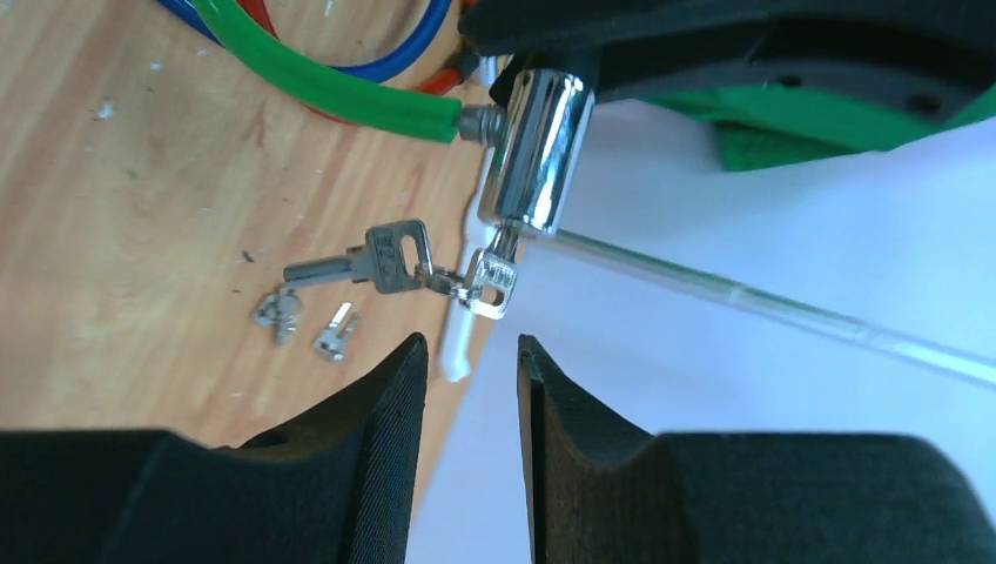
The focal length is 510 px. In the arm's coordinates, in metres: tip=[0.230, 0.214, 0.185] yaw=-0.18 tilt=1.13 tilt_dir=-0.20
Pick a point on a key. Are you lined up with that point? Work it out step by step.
Key: at (371, 263)
Spot straight below the gripper: (94, 187)
Gap right in the image ≈ -0.005 m (measured parallel to the ground, though from here the point appears right of the landing spot)
Gap up in the image ≈ 0.029 m (measured parallel to the ground, though from here the point appears below the landing spot)
Image right, in the arm's axes = (cos(yaw), sin(yaw)) = (cos(-0.18), sin(-0.18)) = (0.984, -0.179)
Image up, in the arm's axes = (-sin(yaw), cos(yaw)) = (0.179, 0.984)
Move = gap right · image right + gap up · image up = -0.005 · (0.984, -0.179) + 0.029 · (0.179, 0.984) = (0.000, 0.029) m
Target = tip + move = (0.230, 0.214) + (0.000, 0.029) = (0.230, 0.243) m
Distance to move = √(0.000² + 0.029²) = 0.029 m
Lined up (within 0.02 m)? 0.029 ≥ 0.02, so no
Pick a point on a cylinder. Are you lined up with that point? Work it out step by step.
Cylinder: at (551, 102)
Spot straight below the gripper: (94, 187)
Gap right in the image ≈ 0.039 m
Gap up in the image ≈ 0.058 m
Image right, in the arm's axes = (cos(yaw), sin(yaw)) = (cos(-0.18), sin(-0.18)) = (0.984, -0.179)
Image up, in the arm's axes = (-sin(yaw), cos(yaw)) = (0.179, 0.984)
Move = gap right · image right + gap up · image up = 0.039 · (0.984, -0.179) + 0.058 · (0.179, 0.984) = (0.049, 0.050) m
Target = tip + move = (0.230, 0.214) + (0.049, 0.050) = (0.279, 0.264) m
Distance to move = √(0.049² + 0.050²) = 0.070 m
Lined up (within 0.02 m)? 0.070 ≥ 0.02, so no
